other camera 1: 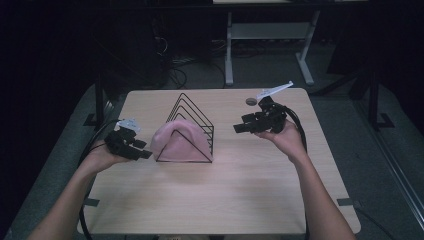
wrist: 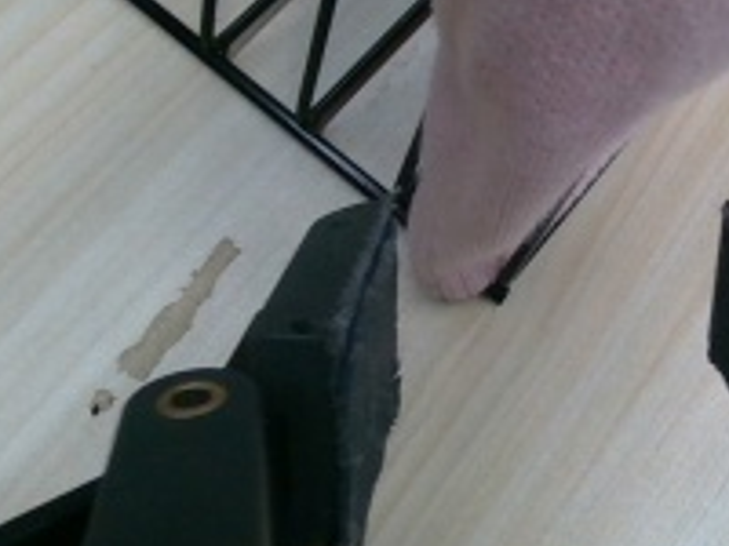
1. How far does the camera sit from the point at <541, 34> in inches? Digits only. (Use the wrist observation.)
3.4
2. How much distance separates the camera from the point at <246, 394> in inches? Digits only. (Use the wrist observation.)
2.9
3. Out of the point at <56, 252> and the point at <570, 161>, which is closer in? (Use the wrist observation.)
point at <570, 161>
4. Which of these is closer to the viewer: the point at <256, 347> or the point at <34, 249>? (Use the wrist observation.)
point at <256, 347>
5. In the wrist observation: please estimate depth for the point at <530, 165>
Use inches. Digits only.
4.2
